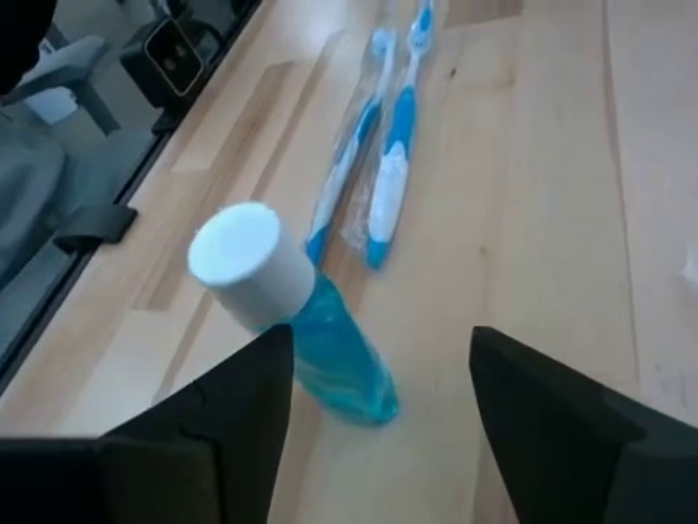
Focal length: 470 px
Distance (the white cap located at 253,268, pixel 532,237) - 0.127 metres
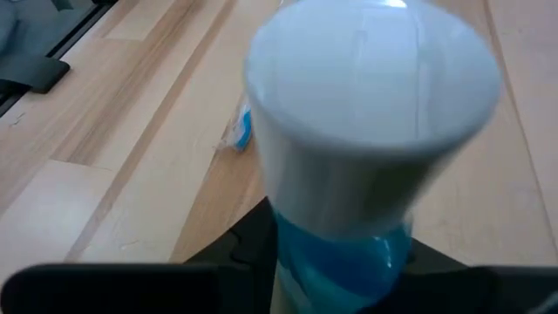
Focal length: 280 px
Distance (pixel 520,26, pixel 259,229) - 0.182 metres
